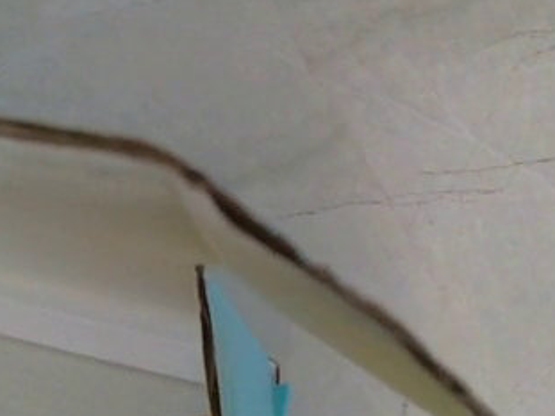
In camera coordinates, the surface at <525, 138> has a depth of 20.6 cm.
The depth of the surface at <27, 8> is 21.2 cm.
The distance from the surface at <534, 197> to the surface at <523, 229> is 1.0 cm.
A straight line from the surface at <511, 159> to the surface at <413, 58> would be 4.0 cm long.
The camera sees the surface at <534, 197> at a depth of 20.6 cm.
